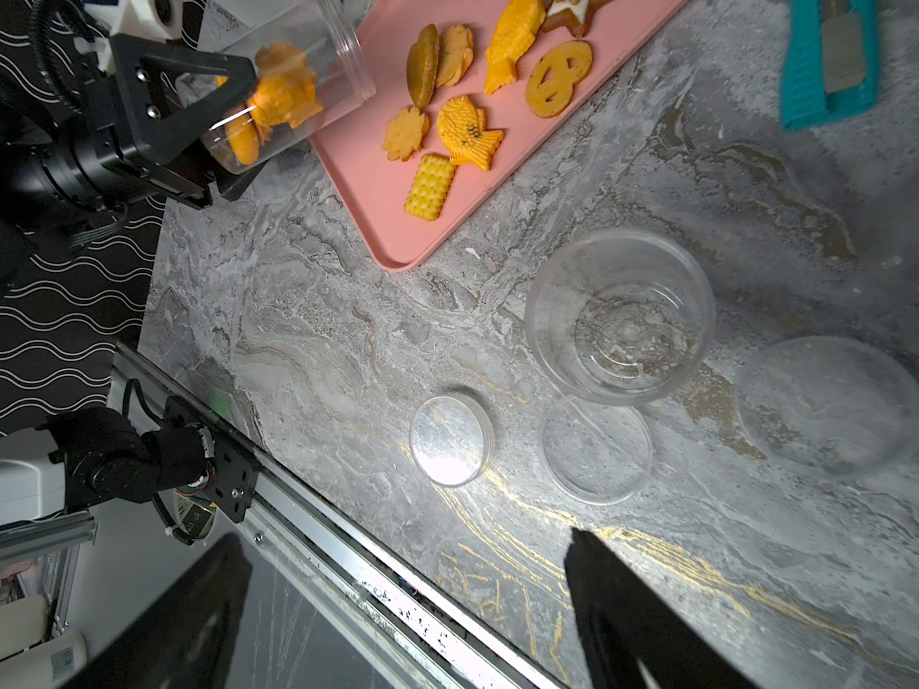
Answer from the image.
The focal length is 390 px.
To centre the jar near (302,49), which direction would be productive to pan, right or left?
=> Left.
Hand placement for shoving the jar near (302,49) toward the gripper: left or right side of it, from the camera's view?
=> Left.
